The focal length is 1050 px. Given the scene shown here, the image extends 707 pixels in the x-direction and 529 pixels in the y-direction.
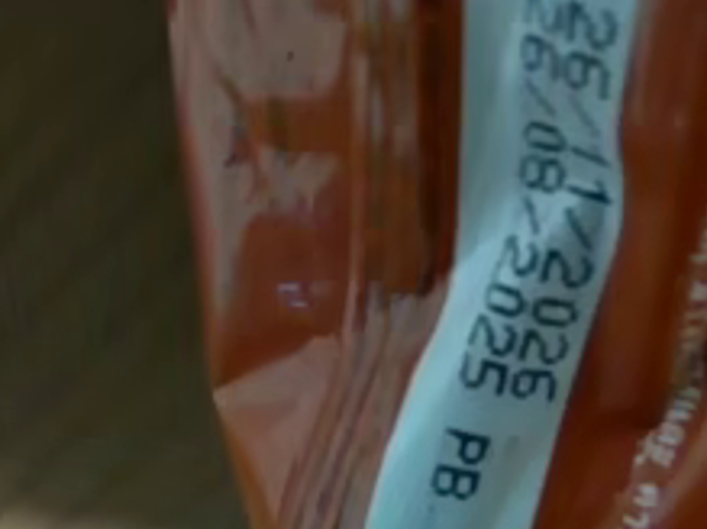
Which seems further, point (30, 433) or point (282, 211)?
point (30, 433)

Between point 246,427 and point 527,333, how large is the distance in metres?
0.021

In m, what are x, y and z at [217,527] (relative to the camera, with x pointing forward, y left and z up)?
(0.102, 0.013, -0.025)

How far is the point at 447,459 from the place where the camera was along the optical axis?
6.2 cm

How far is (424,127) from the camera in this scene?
0.207ft

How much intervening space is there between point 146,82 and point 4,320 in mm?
27

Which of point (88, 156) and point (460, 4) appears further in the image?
point (88, 156)

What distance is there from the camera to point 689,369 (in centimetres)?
6.0

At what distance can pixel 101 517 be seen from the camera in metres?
0.104

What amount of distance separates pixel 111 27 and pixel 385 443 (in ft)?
0.138

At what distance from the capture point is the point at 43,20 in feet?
0.279

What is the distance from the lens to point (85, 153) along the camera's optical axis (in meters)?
0.089

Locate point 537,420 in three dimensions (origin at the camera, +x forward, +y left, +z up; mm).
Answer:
(61, -11, -9)

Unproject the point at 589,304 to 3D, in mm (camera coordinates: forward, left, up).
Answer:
(60, -14, -2)

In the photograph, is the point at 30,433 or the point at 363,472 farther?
the point at 30,433

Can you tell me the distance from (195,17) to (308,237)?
0.055ft

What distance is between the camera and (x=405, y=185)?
0.210ft

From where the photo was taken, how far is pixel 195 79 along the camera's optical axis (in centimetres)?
7.2

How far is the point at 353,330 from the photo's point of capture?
0.216ft
